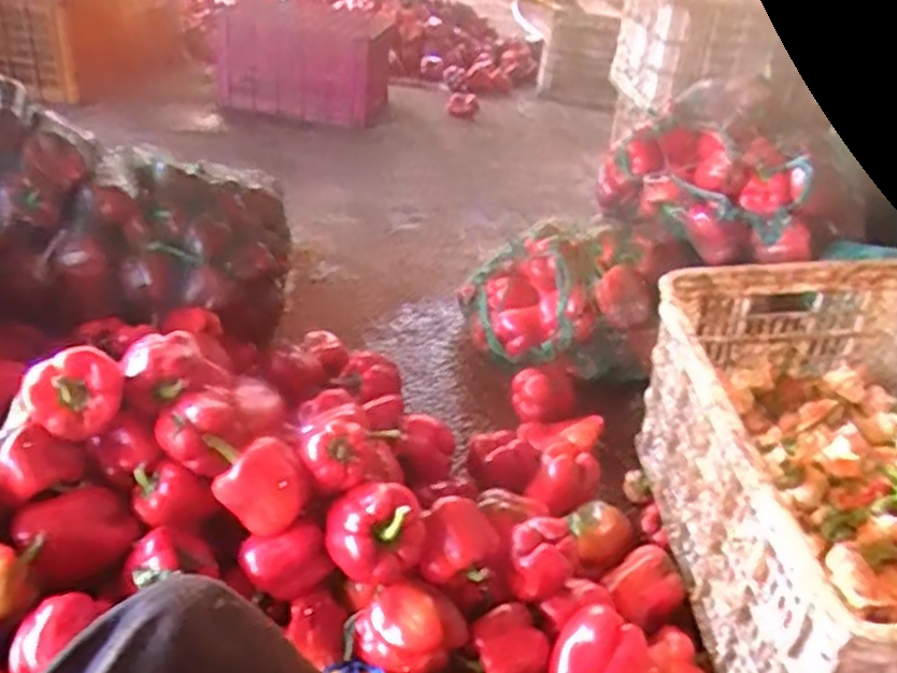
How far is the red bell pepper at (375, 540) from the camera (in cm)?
83.1
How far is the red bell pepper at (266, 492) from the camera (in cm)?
82.5
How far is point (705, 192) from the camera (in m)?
1.308
